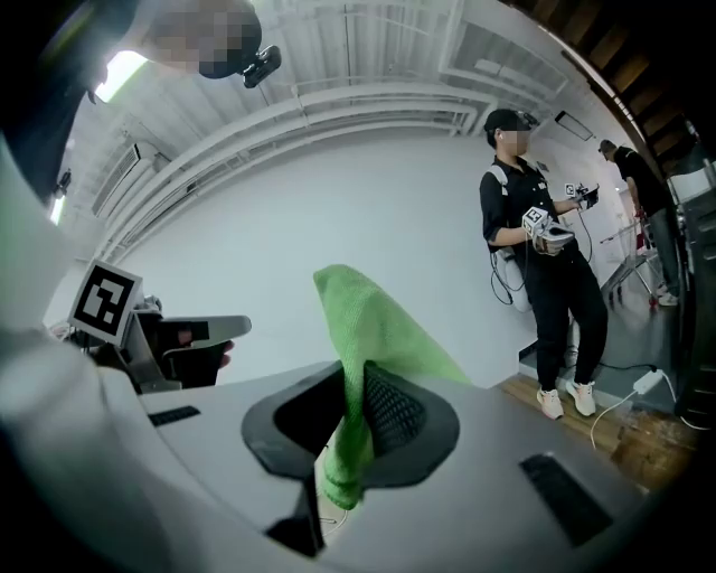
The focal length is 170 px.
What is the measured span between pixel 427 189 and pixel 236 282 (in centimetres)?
180.5

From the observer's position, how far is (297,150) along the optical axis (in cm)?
140.4

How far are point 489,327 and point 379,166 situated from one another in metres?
1.647

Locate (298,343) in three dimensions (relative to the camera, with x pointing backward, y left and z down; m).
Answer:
(-1.151, 0.435, 0.446)

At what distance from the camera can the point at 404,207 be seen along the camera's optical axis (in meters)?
1.276

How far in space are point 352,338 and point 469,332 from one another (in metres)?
1.355

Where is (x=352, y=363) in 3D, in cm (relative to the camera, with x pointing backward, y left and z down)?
(-9.8, 0.3, 5.0)

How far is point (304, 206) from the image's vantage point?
4.278 ft

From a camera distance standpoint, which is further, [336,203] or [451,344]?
[336,203]

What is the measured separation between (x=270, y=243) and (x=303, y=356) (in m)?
0.923

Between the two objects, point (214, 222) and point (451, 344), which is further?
point (214, 222)

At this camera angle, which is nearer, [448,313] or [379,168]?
[448,313]

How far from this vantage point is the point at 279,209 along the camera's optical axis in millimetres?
1308

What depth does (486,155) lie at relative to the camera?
1357mm

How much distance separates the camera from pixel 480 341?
109.1 centimetres

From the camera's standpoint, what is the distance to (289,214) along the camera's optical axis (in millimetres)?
1298

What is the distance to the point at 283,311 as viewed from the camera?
1186 millimetres

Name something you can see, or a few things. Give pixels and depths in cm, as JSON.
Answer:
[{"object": "green cloth", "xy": [369, 337], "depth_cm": 10.4}]
